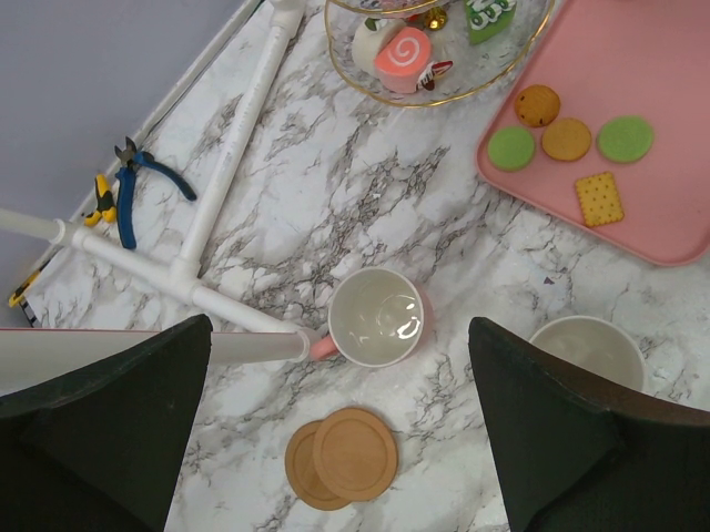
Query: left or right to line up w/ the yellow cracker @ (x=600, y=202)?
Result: Right.
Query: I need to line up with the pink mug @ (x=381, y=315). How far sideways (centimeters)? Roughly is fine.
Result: 3 centimeters to the right.
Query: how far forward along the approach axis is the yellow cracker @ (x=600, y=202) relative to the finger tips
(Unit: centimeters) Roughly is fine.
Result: 22 centimeters.
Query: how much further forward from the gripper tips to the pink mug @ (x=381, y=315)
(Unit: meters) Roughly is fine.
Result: 0.17 meters.
